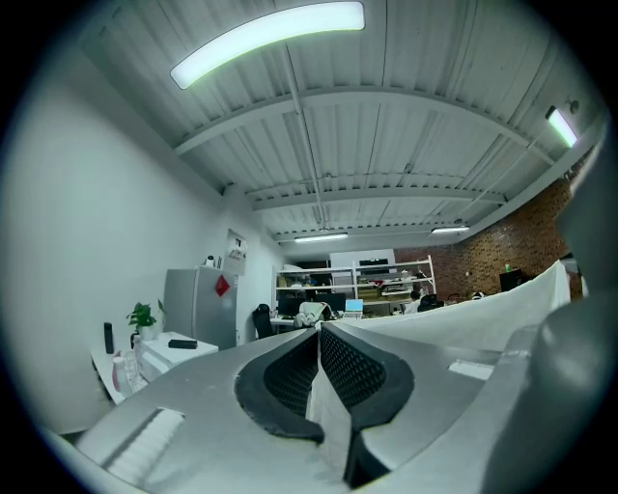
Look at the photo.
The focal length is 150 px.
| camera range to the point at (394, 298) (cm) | 278 |
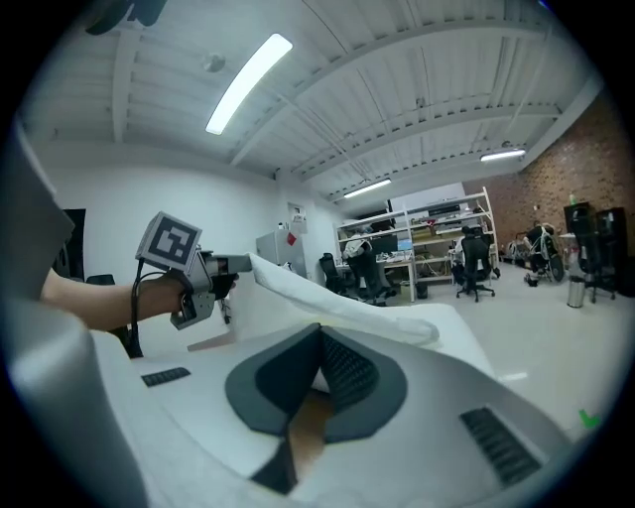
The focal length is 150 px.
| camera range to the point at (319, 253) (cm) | 311 |
